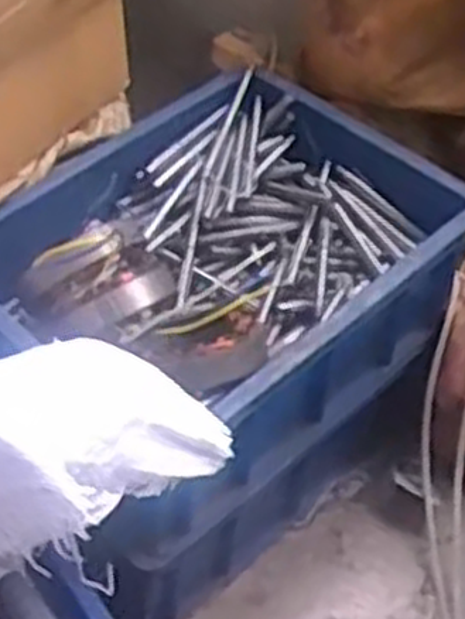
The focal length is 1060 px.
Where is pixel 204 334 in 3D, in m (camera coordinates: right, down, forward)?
(-0.022, 0.019, 0.825)

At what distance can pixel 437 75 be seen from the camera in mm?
1066

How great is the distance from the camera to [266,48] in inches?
52.13

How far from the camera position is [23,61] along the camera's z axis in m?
0.88

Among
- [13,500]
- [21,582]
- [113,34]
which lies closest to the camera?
[13,500]

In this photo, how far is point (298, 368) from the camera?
83.3 cm

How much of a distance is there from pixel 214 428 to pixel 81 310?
22.7 cm

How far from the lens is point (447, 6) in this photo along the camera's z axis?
1.01 meters

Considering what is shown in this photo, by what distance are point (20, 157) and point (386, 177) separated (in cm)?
35.4

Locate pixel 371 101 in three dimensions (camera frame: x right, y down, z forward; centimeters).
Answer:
(14.4, -21.8, 111.3)

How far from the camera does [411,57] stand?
1046mm

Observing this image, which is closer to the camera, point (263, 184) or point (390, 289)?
point (390, 289)

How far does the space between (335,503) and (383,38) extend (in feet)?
1.53

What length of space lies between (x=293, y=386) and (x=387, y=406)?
0.27 metres

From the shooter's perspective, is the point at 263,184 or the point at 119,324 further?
the point at 263,184

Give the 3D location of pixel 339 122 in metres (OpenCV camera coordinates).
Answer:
(0.105, -0.184, 1.047)

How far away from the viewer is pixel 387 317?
3.026 feet

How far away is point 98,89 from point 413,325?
0.37 meters

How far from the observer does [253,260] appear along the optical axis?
3.205ft

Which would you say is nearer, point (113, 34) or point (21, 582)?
point (21, 582)

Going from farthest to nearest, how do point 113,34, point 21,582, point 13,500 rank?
1. point 113,34
2. point 21,582
3. point 13,500

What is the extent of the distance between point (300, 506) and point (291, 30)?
63.7 cm

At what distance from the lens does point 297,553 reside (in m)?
1.04
